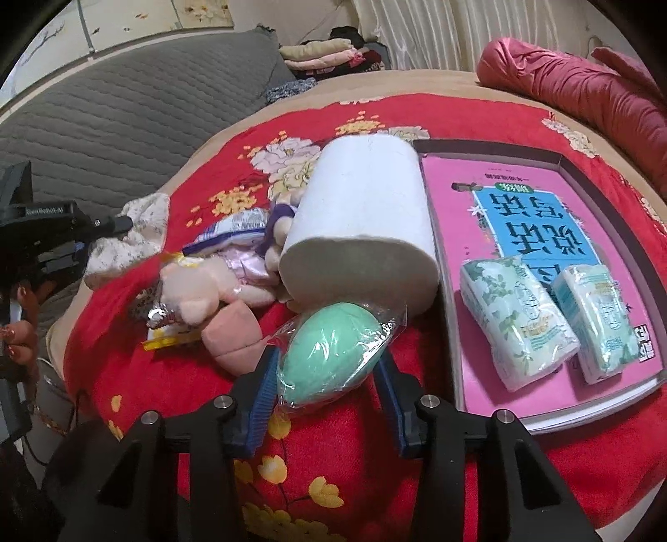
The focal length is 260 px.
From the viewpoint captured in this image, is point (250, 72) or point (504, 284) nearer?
point (504, 284)

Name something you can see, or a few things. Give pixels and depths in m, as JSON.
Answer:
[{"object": "plush toys", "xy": [200, 298], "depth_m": 0.149}, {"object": "tray", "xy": [479, 243], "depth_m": 0.178}, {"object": "green sponge", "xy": [329, 357], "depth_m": 0.109}]

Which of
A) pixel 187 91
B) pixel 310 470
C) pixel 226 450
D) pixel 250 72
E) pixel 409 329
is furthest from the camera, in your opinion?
pixel 250 72

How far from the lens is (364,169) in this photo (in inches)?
5.84

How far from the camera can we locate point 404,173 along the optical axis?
14.9cm

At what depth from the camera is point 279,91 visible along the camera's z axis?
43.42 inches

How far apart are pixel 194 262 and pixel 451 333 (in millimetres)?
186

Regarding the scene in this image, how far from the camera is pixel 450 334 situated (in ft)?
0.359

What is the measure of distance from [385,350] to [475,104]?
63.8 centimetres

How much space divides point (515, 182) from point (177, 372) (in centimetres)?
38.5

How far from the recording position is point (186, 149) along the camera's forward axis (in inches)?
27.95

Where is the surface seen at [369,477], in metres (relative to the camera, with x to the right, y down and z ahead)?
(0.020, 0.095, 0.101)

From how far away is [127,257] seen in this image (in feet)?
0.507

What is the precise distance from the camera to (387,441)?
0.365 feet

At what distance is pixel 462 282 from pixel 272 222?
0.137m

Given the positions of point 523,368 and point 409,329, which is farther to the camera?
point 409,329

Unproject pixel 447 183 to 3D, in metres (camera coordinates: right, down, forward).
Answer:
(0.125, -0.108, 0.237)

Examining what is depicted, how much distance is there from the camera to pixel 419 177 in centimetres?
16.4
